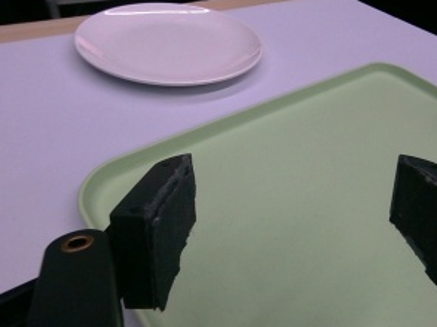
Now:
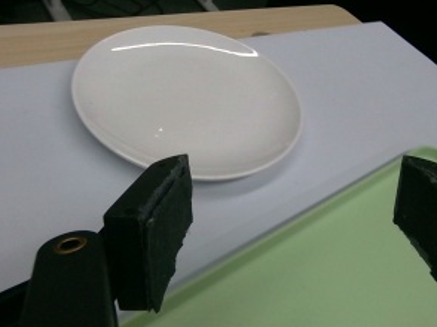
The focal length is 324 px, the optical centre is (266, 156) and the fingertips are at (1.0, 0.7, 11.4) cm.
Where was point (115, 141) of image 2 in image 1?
[112, 68]
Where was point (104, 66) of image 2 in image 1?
[99, 28]
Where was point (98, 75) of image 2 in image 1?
[95, 34]
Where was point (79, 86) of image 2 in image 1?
[81, 42]
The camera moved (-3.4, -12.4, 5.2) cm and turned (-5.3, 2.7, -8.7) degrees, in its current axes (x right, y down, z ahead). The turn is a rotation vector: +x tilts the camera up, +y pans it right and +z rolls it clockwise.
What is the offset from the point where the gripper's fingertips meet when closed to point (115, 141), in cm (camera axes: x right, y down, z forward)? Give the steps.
Same point in image 1: (112, 68)
Lens distortion: small
Without the rotation = (112, 68) rotated by (5.3, -2.7, 8.7) degrees = (106, 7)
Parallax in y = 7 − 141 = -134 px
Pixels from centre = 7 − 156 = -149 px
Depth = (focal length × move down − pixels from centre × move ahead) ÷ parallax = (324 × (-12.4) − (-149) × 5.2) ÷ (-134) = (-4017.6 − (-774.8)) ÷ (-134) = -3242.8 ÷ (-134) = 24.2 cm
Right of the camera = (x − centre x) × depth ÷ focal length = (115 − 266) × 24.2 ÷ 324 = -11.3 cm
Down from the camera = (y − centre y) × depth ÷ focal length = (141 − 156) × 24.2 ÷ 324 = -1.1 cm
Offset = (right, down, depth) − fingertips = (-11.3, -1.1, 24.2) − (1.0, 0.7, 11.4) = (-12.3, -1.8, 12.8) cm
Between the fingers? no
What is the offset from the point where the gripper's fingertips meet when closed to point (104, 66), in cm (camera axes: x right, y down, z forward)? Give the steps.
Same point in image 1: (99, 28)
Lens distortion: small
Without the rotation = (99, 28) rotated by (5.3, -2.7, 8.7) degrees = (96, -39)
Parallax in y = -39 − 66 = -105 px
Pixels from centre = -39 − 156 = -195 px
Depth = (focal length × move down − pixels from centre × move ahead) ÷ parallax = (324 × (-12.4) − (-195) × 5.2) ÷ (-105) = (-4017.6 − (-1014)) ÷ (-105) = -3003.6 ÷ (-105) = 28.6 cm
Right of the camera = (x − centre x) × depth ÷ focal length = (104 − 266) × 28.6 ÷ 324 = -14.3 cm
Down from the camera = (y − centre y) × depth ÷ focal length = (66 − 156) × 28.6 ÷ 324 = -7.9 cm
Offset = (right, down, depth) − fingertips = (-14.3, -7.9, 28.6) − (1.0, 0.7, 11.4) = (-15.3, -8.6, 17.2) cm
Between the fingers? no
